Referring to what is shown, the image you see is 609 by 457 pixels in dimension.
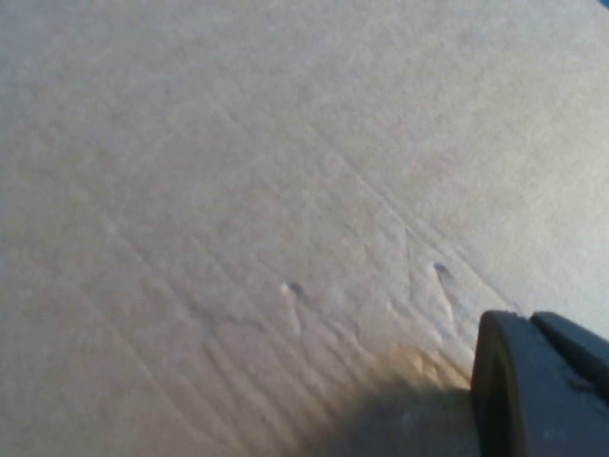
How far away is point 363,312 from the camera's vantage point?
0.113 m

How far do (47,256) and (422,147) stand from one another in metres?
0.087

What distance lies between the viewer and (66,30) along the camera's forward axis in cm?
13.9

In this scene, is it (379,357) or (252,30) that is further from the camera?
(252,30)

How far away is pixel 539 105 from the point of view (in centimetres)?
15.9

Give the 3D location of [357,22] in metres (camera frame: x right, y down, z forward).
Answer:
(0.014, -0.059, 0.163)

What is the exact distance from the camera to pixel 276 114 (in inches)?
5.40

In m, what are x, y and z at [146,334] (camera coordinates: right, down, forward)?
(-0.028, 0.018, 0.102)

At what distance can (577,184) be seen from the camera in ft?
0.474

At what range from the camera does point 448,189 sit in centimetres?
13.5

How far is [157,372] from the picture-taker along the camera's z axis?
99 mm

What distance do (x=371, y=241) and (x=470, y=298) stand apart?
2.3cm

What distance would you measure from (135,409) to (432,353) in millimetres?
54

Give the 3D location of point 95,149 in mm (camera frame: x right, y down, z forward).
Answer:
(-44, -18, 121)

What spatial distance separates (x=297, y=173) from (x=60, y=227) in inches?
1.95

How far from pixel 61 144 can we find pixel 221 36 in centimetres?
5.1

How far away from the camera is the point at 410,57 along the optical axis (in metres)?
0.159

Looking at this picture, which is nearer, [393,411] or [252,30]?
[393,411]

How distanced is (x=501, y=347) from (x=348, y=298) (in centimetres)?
2.9

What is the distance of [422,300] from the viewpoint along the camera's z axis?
0.383ft
